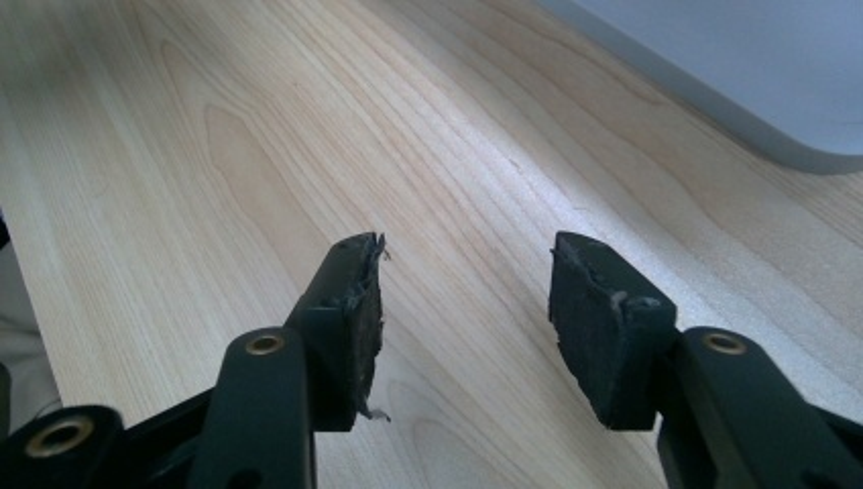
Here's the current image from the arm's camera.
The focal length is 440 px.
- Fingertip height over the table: 0.038 m.
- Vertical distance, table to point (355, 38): 0.000 m.
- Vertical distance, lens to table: 0.146 m.
